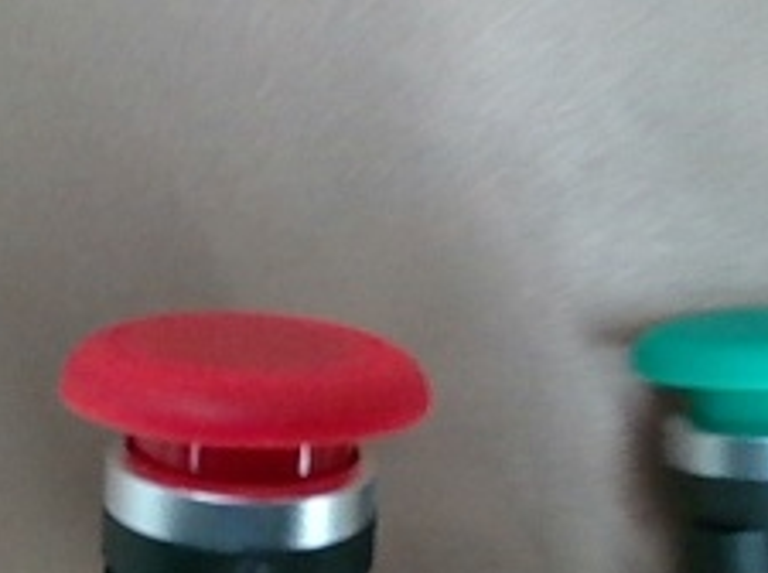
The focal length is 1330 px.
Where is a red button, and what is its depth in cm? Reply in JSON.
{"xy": [254, 404], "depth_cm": 13.2}
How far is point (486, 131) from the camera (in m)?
0.189
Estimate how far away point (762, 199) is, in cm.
18.8
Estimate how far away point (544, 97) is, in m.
0.188
